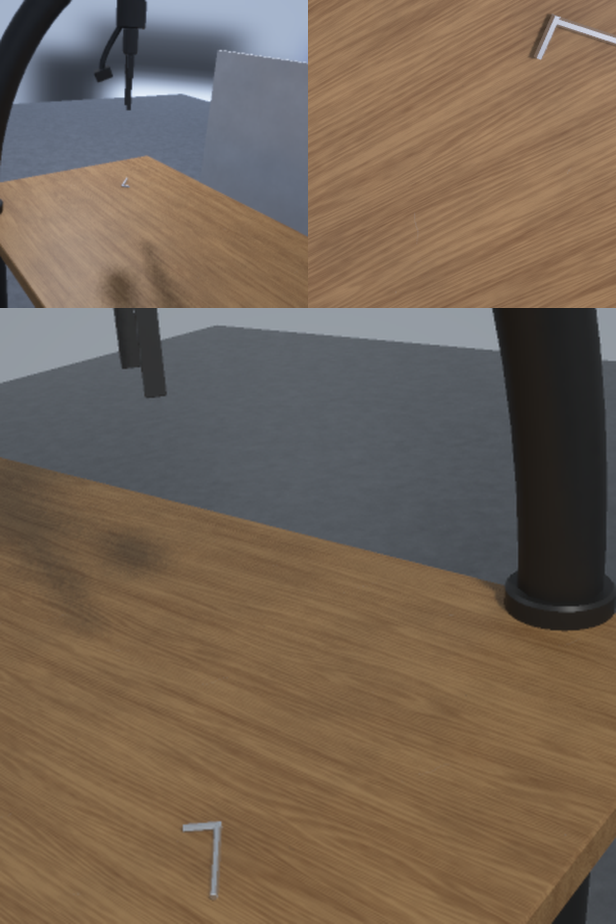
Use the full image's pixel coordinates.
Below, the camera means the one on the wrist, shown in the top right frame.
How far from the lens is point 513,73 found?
0.33 m

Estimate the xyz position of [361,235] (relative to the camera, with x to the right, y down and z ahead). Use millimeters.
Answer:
(-61, 50, 361)

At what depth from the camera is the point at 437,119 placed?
1.106ft

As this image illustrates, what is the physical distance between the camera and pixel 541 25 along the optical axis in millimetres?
324

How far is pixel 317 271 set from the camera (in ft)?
1.21

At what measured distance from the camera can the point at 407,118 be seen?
33.4cm

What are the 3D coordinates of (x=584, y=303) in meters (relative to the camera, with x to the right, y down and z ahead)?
(0.076, 0.095, 0.402)

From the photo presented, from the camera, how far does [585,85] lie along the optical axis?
34.1cm

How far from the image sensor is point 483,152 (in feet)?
1.15

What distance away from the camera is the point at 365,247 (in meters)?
0.36

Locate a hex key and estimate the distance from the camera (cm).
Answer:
(591, 34), 32.5 cm
